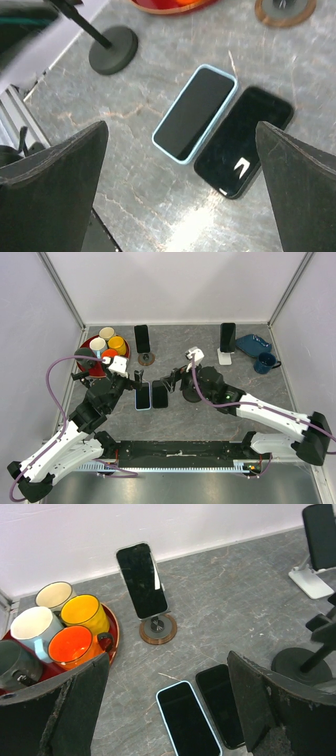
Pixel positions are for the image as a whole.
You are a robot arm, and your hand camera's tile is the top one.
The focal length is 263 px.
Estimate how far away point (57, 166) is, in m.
0.092
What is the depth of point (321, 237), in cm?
8.0
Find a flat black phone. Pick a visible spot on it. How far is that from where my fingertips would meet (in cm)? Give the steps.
Where the fingertips would meet: pixel (181, 128), depth ≈ 14.9 cm
Flat black phone: pixel (243, 141), depth ≈ 35.3 cm
Forward = object depth − fingertip depth = 35.3 − 14.9 = 20.4 cm
Right of the fingertips ≈ 8.1 cm
Down from the fingertips ≈ 4.7 cm
Distance = √(forward² + right² + down²) = √(20.4² + 8.1² + 4.7²) = 22.4 cm
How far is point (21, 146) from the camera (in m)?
0.475
